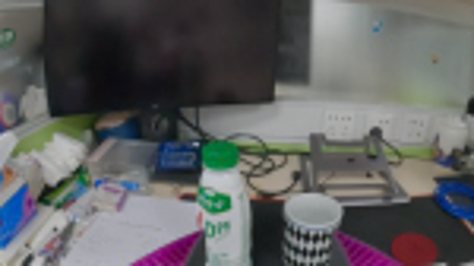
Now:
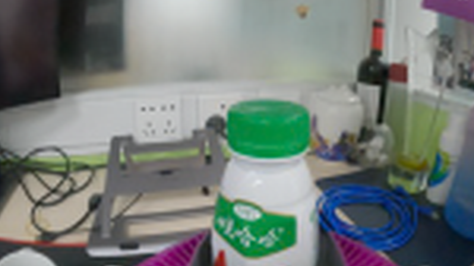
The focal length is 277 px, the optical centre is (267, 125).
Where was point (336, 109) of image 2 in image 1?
[451, 131]
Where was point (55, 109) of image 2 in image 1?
[258, 109]
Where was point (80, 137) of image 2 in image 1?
[276, 130]
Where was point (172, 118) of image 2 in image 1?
[348, 126]
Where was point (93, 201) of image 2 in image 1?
[294, 174]
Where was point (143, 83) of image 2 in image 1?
[328, 99]
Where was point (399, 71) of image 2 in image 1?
out of view
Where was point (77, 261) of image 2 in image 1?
hidden
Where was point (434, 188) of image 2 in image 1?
out of view
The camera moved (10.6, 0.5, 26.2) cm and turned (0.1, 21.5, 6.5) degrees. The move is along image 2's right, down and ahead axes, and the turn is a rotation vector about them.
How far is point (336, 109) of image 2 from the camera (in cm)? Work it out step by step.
In image 1: (451, 131)
Lens distortion: too large to triangulate
Depth by eye ≈ 48.2 cm
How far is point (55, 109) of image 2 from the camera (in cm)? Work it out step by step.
In image 1: (258, 109)
Lens distortion: too large to triangulate
Depth by eye ≈ 39.5 cm
